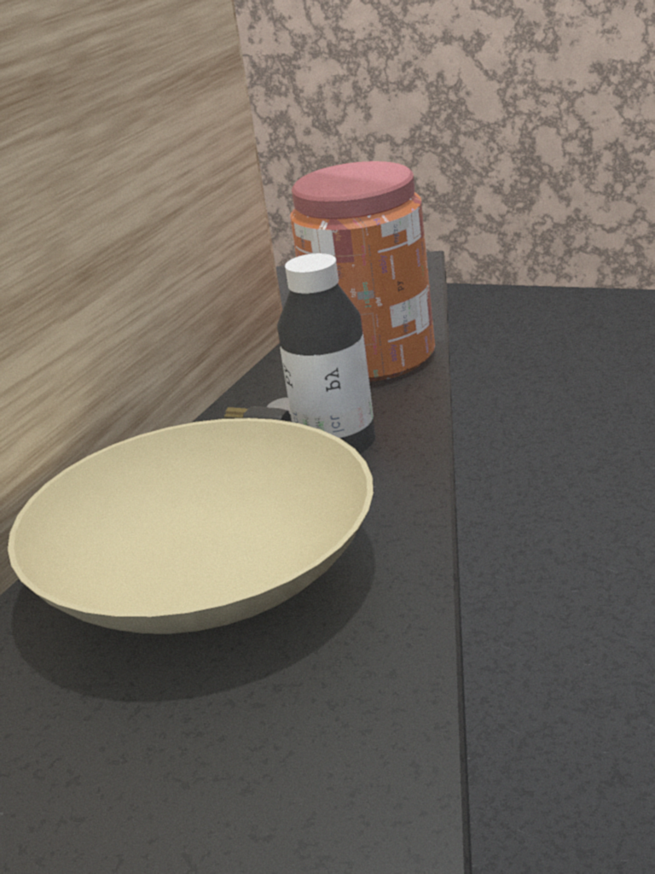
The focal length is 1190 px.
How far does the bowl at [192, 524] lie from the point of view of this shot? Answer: 67.7 cm
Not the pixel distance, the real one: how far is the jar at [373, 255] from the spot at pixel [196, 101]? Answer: 15.2 cm
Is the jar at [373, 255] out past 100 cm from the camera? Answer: nope
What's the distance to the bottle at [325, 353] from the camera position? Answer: 69.7 cm
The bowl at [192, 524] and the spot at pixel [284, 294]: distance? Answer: 36.0 cm
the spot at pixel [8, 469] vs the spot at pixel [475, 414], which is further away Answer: the spot at pixel [475, 414]
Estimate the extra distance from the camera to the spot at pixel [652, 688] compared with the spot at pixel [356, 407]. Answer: 100.3 cm
